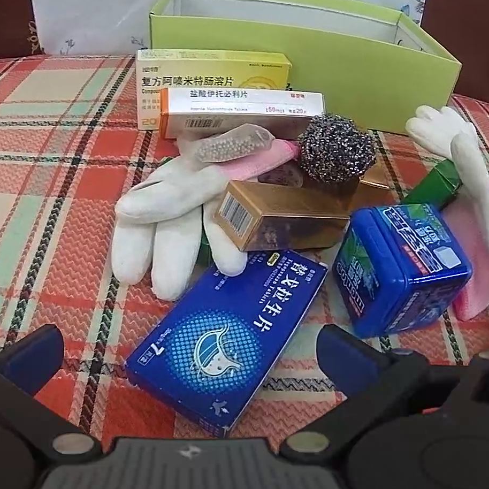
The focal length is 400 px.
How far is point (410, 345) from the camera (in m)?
0.20
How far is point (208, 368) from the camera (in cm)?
17.2
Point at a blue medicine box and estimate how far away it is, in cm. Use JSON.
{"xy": [211, 353], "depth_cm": 17.7}
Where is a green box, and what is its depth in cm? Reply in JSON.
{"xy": [374, 65], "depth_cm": 29.3}
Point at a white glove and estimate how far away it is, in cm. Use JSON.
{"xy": [163, 215], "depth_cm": 21.5}
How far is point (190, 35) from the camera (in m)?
0.29
